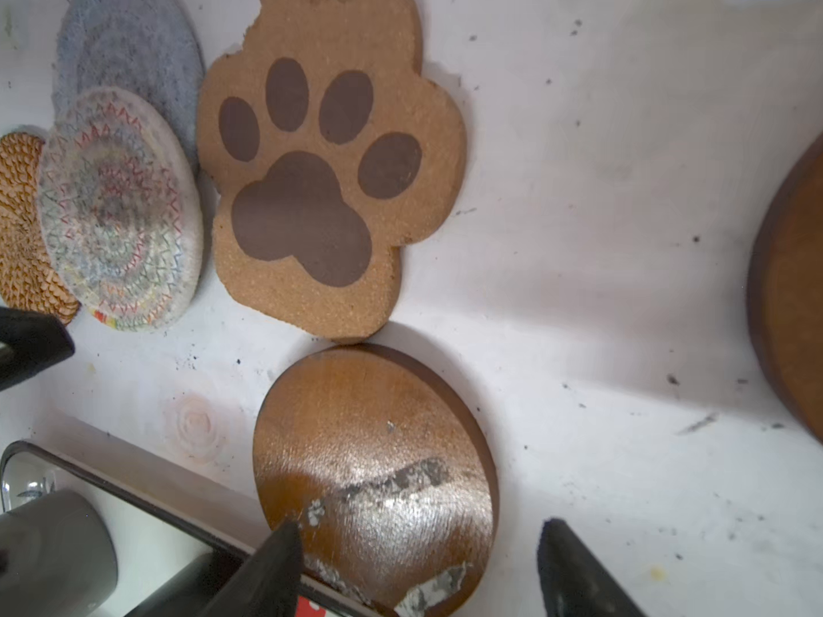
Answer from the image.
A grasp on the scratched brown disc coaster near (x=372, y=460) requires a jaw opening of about 0.107 meters.
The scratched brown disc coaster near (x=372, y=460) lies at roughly 0.151 meters from the camera.
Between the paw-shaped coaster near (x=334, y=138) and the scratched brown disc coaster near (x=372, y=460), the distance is 0.114 meters.
